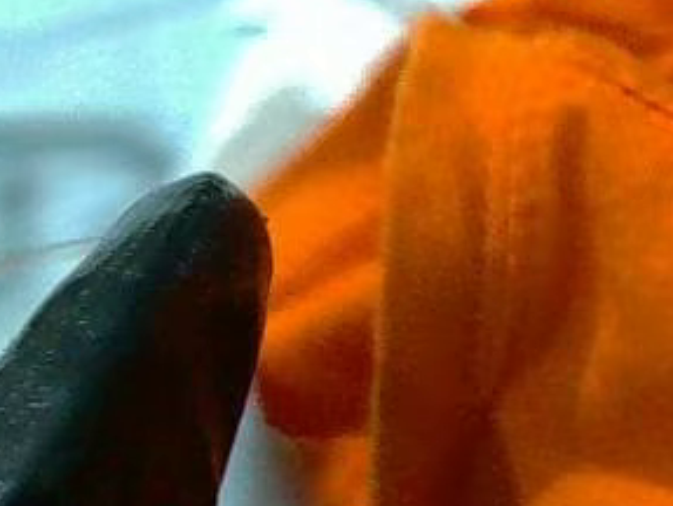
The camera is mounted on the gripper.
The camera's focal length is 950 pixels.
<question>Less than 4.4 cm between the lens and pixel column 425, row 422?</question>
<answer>No.</answer>
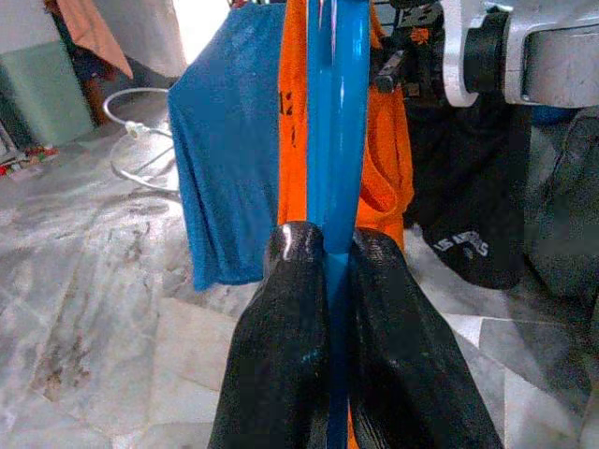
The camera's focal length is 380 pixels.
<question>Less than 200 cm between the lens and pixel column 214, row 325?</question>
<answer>Yes.</answer>
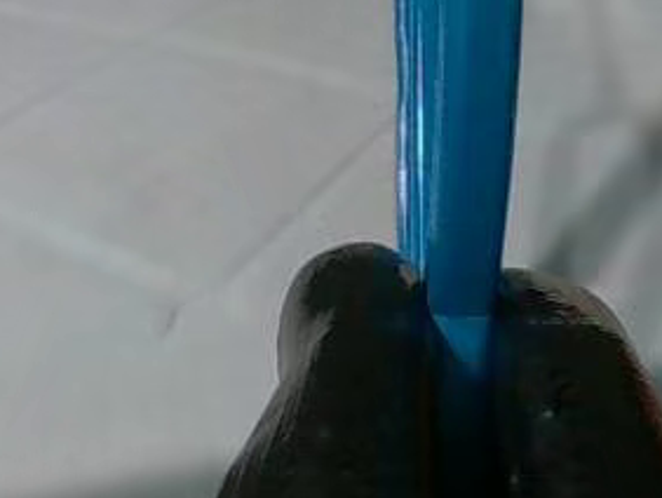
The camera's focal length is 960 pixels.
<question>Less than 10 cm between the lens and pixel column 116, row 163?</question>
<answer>No.</answer>
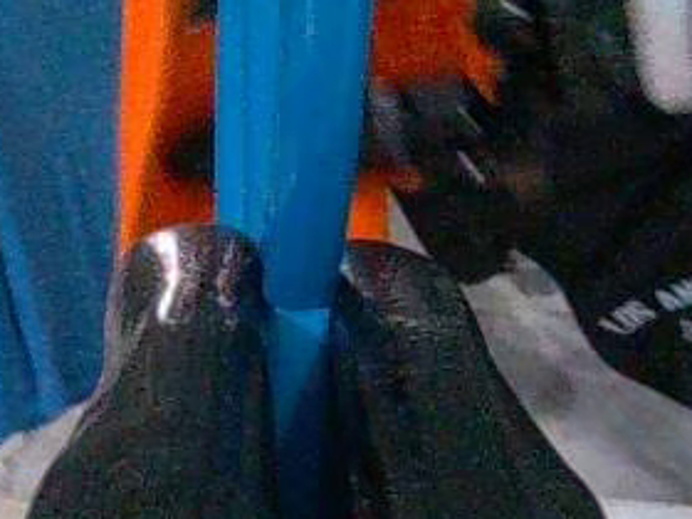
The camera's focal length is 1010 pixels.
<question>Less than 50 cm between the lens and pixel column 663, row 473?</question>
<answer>No.</answer>
